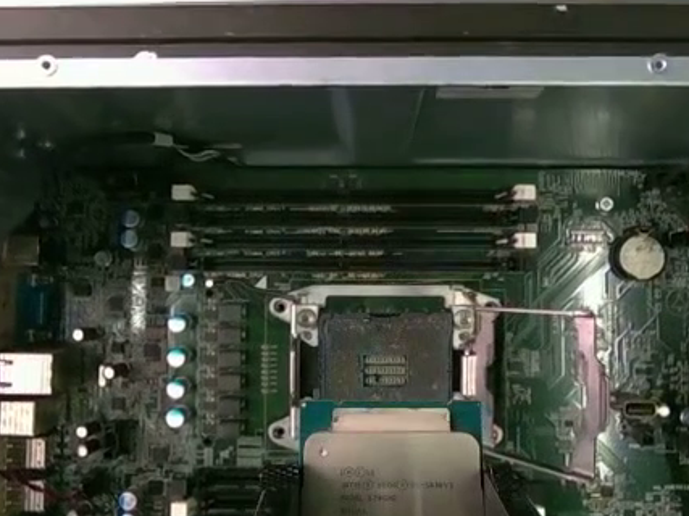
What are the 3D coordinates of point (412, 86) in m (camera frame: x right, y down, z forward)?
(0.015, -0.039, 0.144)

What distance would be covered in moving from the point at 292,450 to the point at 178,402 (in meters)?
0.056

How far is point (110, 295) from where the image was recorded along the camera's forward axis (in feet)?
0.959

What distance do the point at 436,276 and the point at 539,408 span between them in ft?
0.243

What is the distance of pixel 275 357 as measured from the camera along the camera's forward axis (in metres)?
0.288

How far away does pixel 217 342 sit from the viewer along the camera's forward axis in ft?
0.945

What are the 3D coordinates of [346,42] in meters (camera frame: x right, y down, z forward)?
(0.000, -0.048, 0.142)

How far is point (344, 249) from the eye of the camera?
0.945ft

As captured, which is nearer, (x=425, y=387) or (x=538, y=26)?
(x=538, y=26)

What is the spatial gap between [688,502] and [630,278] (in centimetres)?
10.1

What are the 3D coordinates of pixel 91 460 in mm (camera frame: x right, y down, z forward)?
(-112, 89, 286)

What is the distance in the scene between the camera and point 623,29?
138 mm

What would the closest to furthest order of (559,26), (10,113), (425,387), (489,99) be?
(559,26) → (489,99) → (10,113) → (425,387)

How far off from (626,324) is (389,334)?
0.106 m

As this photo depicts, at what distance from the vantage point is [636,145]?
25.0 cm

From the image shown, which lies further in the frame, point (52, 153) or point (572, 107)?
point (52, 153)

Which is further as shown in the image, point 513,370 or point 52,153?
point 513,370

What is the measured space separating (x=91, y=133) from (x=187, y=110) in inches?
1.92

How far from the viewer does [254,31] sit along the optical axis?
0.142 m

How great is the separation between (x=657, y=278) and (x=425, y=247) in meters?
0.105

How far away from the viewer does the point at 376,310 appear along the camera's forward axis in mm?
286

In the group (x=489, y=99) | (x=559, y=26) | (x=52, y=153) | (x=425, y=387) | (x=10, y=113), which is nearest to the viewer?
(x=559, y=26)

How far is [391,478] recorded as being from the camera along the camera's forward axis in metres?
0.153
